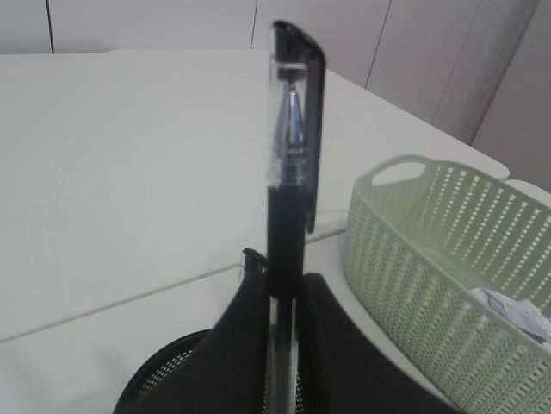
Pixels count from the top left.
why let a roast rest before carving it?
so it keeps more of its juices
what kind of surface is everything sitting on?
a plain white tabletop
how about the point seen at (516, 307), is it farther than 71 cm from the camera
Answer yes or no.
no
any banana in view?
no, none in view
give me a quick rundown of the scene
A black pen-like item with a clear section near the top is upright in the middle, close to the camera, with dark gripper fingers at the bottom. Behind it is a round black mesh container on a white table. A pale green perforated basket with something whitish inside is on the right.
